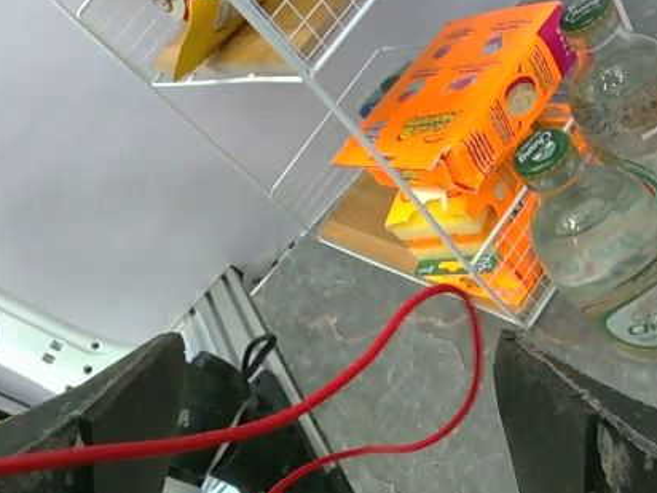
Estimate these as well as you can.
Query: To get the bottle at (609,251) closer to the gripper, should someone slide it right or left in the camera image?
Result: Left.
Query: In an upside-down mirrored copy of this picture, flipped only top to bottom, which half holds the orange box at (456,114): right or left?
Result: Right.
